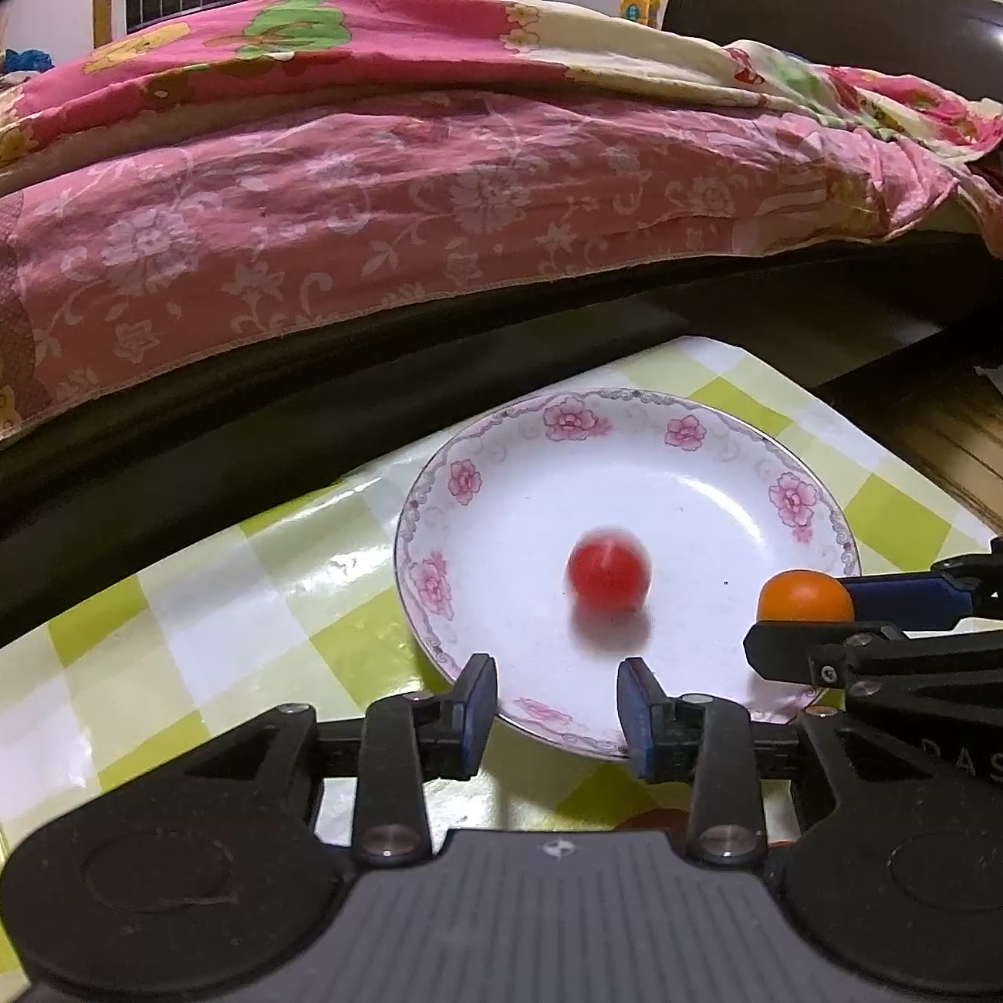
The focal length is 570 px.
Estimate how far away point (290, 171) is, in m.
0.198
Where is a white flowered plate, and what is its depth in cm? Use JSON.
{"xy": [722, 506], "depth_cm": 26.2}
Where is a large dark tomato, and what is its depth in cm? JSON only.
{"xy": [606, 569], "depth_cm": 20.4}
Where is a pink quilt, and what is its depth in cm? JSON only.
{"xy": [96, 273], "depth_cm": 16.3}
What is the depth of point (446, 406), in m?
0.294
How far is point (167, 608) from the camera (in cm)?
20.8
